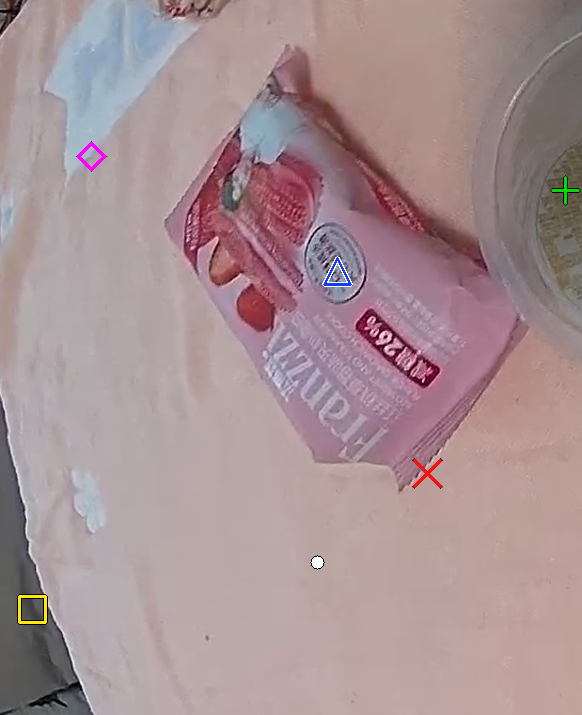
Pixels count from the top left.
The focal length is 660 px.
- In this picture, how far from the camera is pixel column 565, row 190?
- Approximately 11.1 cm.
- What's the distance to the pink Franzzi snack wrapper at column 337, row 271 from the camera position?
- Approximately 15.9 cm.
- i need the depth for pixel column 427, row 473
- Approximately 18.4 cm.
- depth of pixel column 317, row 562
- Approximately 22.7 cm.
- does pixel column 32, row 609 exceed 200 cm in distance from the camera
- No.
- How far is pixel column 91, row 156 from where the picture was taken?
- Approximately 33.0 cm.
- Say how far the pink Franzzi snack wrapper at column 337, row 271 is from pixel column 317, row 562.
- Approximately 11.6 cm.
